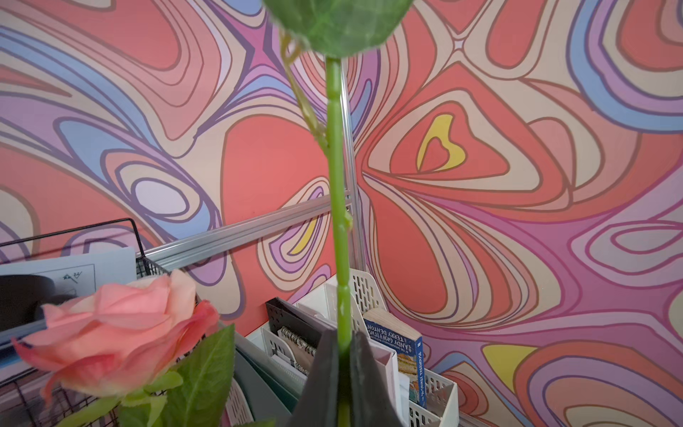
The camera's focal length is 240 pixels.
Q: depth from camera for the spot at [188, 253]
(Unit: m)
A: 0.330 metres.
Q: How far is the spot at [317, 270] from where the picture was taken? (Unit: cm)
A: 55.8 centimetres.
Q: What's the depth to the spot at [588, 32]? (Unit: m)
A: 0.306 metres.
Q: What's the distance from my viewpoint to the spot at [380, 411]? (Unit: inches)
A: 2.3 inches.
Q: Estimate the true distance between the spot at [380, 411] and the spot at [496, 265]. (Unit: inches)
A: 18.5 inches.
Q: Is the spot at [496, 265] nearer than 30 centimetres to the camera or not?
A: No.
